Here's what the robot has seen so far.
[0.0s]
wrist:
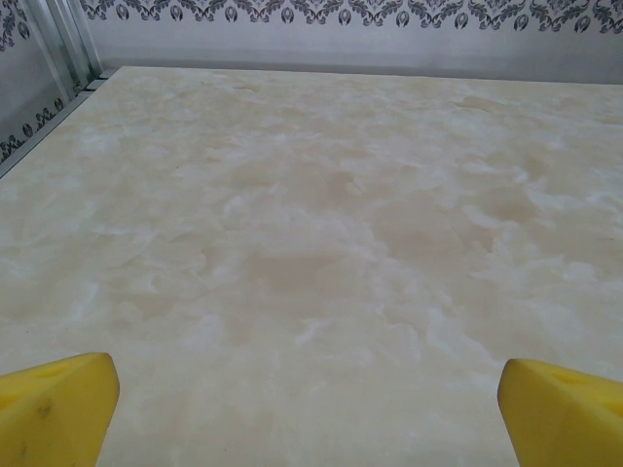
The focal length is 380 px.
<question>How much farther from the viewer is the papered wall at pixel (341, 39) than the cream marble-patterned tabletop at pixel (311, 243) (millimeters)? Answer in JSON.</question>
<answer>{"answer_mm": 182}</answer>
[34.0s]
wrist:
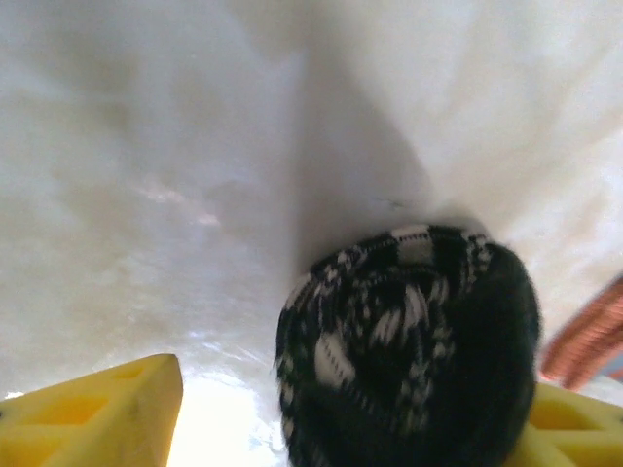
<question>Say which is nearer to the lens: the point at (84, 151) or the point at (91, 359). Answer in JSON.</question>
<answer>{"answer": "point at (84, 151)"}</answer>
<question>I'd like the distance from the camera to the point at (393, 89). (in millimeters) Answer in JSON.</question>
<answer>{"answer_mm": 77}</answer>
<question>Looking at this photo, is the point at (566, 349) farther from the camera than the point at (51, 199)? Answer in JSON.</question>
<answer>{"answer": true}</answer>
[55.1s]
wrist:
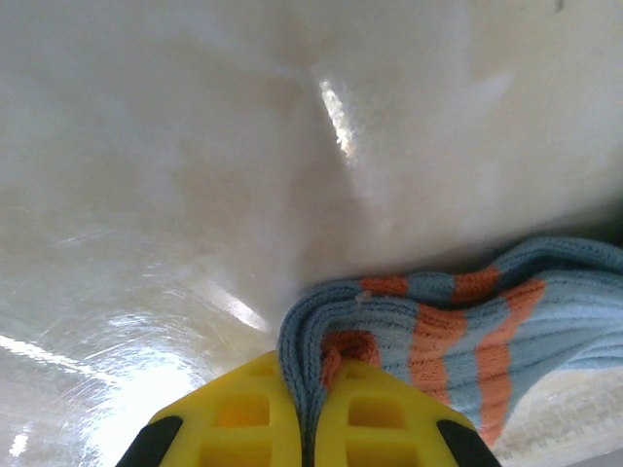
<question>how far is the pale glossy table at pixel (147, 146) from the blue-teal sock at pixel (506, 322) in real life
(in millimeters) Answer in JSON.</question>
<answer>{"answer_mm": 90}</answer>
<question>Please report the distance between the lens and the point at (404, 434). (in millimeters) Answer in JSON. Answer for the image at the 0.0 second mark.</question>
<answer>{"answer_mm": 151}</answer>
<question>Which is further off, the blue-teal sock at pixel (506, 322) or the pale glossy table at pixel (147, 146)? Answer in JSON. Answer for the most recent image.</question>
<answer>{"answer": "blue-teal sock"}</answer>
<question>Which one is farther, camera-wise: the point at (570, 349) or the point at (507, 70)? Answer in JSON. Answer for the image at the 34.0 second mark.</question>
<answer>{"answer": "point at (570, 349)"}</answer>
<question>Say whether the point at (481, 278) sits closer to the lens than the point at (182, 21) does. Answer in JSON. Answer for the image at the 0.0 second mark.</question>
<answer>{"answer": true}</answer>
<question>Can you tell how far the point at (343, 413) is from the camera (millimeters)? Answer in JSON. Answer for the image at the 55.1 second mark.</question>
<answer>{"answer_mm": 66}</answer>
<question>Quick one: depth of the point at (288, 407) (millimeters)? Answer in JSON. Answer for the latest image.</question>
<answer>{"answer_mm": 67}</answer>
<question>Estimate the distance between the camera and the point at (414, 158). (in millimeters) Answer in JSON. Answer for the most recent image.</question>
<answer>{"answer_mm": 62}</answer>
